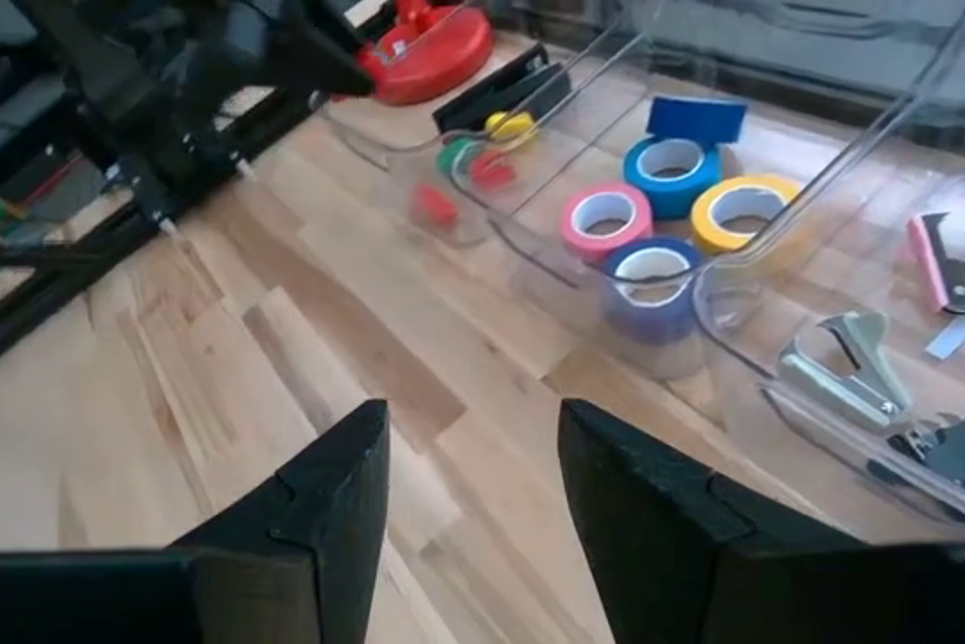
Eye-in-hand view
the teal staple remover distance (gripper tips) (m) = 0.262
